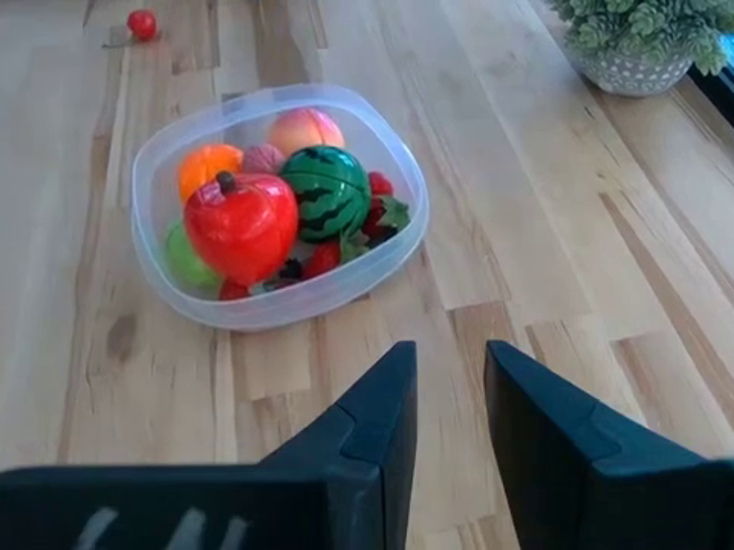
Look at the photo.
closest between the spot at (563, 489) and the red apple at (239, 219): spot at (563, 489)
the green melon at (324, 185) vs the spot at (560, 66) farther: spot at (560, 66)
the spot at (474, 190) to the spot at (496, 523) depth separation (meters): 0.12
farther target (the spot at (240, 442), the spot at (526, 232)): spot at (526, 232)
